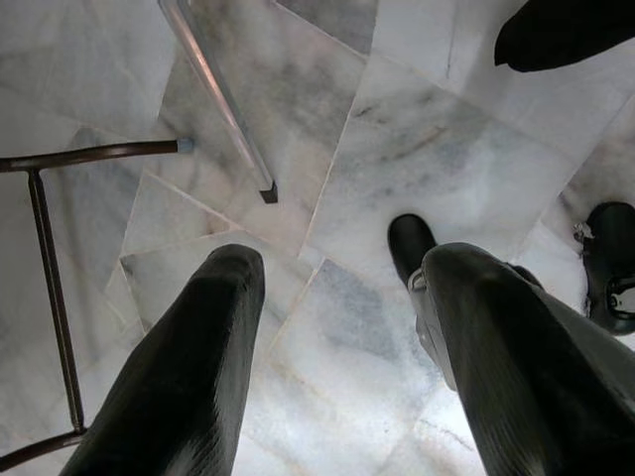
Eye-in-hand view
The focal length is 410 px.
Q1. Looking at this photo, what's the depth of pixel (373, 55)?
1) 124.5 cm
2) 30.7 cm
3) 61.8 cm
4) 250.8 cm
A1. 3

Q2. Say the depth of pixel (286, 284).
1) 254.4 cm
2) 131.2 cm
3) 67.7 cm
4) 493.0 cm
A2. 3

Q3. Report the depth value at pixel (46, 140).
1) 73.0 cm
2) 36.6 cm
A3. 1

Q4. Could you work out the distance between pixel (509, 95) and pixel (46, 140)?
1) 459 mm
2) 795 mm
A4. 2

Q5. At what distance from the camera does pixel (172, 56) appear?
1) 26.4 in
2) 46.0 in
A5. 1

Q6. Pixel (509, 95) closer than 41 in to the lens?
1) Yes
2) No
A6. 1

